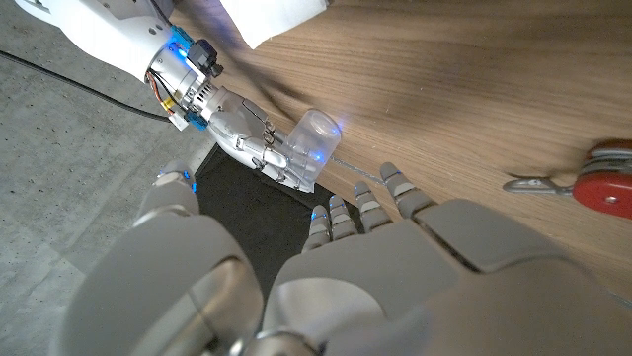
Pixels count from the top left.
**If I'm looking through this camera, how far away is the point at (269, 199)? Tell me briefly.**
Its depth is about 807 millimetres.

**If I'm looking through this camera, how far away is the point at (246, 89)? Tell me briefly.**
Its depth is about 449 millimetres.

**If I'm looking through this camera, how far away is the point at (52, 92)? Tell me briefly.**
Its depth is about 650 millimetres.

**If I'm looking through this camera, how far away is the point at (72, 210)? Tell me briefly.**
Its depth is about 786 millimetres.

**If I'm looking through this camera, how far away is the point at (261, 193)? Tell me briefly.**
Its depth is about 833 millimetres.

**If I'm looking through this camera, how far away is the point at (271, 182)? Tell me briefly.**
Its depth is about 833 millimetres.

